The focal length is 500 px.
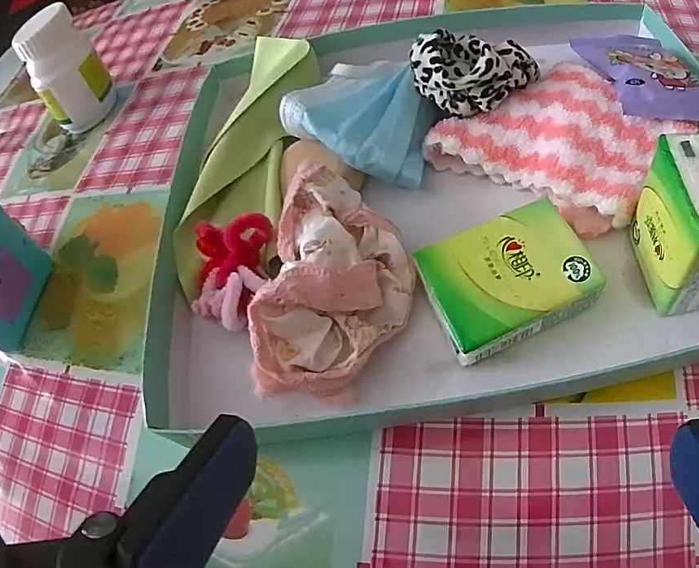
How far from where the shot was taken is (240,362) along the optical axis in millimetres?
217

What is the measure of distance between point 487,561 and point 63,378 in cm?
23.4

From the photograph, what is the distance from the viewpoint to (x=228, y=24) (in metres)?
0.38

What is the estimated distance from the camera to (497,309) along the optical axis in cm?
17.5

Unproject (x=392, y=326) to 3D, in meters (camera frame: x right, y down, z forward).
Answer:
(0.017, 0.017, 0.196)

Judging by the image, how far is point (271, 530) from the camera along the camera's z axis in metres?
0.18

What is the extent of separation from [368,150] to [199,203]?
8.7cm

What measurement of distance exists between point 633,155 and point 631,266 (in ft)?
0.17

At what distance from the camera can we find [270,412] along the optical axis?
203mm

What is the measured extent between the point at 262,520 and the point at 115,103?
13.72 inches

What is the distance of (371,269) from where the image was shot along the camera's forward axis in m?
0.19

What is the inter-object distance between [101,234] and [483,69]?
0.24m

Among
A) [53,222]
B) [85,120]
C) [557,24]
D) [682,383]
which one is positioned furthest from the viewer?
[85,120]

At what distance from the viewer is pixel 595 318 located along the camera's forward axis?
186 millimetres

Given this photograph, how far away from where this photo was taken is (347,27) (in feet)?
1.10

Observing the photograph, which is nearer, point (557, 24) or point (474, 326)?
point (474, 326)

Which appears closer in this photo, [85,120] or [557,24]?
[557,24]

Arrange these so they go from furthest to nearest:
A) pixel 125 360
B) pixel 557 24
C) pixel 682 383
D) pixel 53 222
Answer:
pixel 53 222
pixel 557 24
pixel 125 360
pixel 682 383

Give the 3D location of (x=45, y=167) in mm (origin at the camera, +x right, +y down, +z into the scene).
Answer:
(-261, -92, 355)

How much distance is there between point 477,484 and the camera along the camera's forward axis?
17.1 cm

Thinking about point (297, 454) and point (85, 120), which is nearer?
point (297, 454)

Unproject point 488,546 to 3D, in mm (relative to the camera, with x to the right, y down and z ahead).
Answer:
(46, 96, 158)

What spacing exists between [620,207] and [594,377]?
0.08 m
